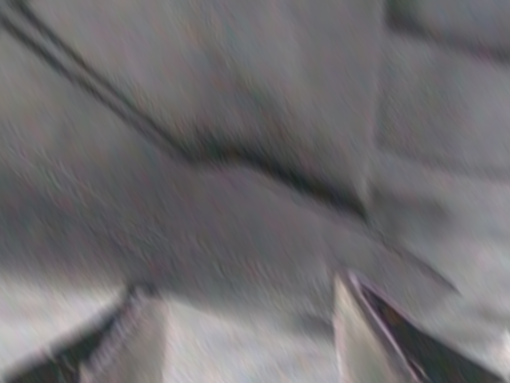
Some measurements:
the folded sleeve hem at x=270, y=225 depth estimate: 15 centimetres
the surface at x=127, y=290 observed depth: 16 centimetres
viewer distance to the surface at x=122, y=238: 15 centimetres
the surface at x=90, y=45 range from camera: 13 centimetres
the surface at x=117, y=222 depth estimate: 15 centimetres
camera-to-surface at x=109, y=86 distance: 14 centimetres
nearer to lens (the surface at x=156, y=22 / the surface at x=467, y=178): the surface at x=156, y=22
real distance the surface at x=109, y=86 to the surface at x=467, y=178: 8 centimetres
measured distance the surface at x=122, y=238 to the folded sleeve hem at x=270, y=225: 3 centimetres
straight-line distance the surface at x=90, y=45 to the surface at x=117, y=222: 4 centimetres
